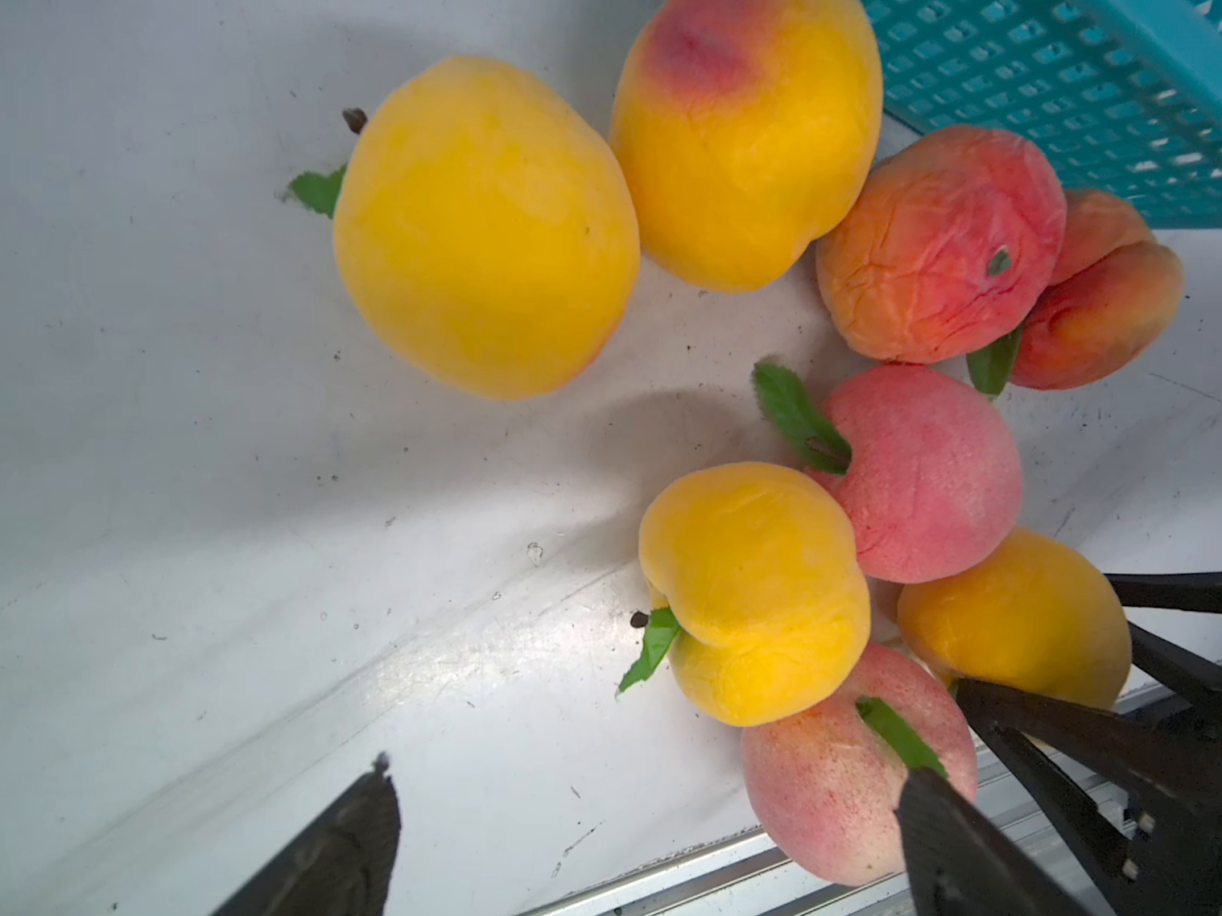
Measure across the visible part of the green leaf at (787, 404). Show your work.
True size ≈ 5.2 cm
Edges: (757, 363), (840, 474)
Apparent size = √((840 − 757)² + (474 − 363)²) = 139 px
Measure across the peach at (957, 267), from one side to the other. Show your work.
True size ≈ 6.2 cm
Edges: (888, 160), (1001, 335)
Apparent size = √((1001 − 888)² + (335 − 160)²) = 208 px
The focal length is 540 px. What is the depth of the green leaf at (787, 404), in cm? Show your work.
Distance = focal length × true size / apparent size = 540 × 5.2 / 139 = 20.2 cm
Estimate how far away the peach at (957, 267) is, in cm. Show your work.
Distance = focal length × true size / apparent size = 540 × 6.2 / 208 = 16.1 cm
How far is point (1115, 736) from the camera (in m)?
0.17
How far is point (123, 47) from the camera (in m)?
0.15
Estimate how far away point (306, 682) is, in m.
0.18
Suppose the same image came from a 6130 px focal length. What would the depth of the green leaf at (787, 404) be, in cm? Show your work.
Distance = focal length × true size / apparent size = 6130 × 5.2 / 139 = 229.3 cm
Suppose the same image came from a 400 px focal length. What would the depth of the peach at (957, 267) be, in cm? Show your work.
Distance = focal length × true size / apparent size = 400 × 6.2 / 208 = 11.9 cm
